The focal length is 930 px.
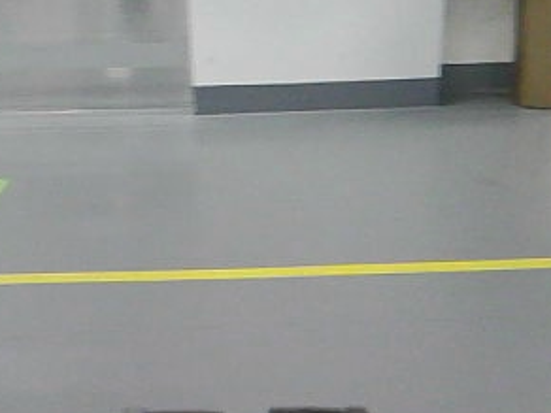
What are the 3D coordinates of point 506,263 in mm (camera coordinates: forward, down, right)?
(2277, 137, 556)

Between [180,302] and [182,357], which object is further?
[180,302]

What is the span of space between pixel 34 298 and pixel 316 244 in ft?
2.35

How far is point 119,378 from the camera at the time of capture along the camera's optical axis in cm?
182.3

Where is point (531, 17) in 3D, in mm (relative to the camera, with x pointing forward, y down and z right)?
(3427, -678, 916)

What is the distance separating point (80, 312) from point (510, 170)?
4.776 ft

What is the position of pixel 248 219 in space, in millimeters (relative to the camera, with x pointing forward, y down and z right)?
(2571, 37, -75)

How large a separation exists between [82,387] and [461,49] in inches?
92.32

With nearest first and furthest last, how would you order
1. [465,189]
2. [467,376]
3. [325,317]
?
[467,376]
[325,317]
[465,189]

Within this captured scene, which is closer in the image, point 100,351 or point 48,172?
point 100,351

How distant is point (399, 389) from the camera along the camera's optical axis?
1770 mm

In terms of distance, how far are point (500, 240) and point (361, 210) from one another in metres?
0.40

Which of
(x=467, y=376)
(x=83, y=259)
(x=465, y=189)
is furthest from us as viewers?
(x=465, y=189)

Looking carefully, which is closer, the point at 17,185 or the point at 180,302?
the point at 180,302

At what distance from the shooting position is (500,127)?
3298 millimetres

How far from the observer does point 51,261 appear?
233.4cm

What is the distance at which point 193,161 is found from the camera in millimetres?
3035

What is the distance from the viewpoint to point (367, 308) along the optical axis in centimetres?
207.5

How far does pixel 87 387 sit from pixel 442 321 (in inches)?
29.96

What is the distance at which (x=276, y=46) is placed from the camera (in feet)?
11.43

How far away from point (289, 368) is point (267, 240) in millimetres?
634

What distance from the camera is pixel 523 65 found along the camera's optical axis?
3.52m

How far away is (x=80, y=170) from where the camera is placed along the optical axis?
2.98 meters
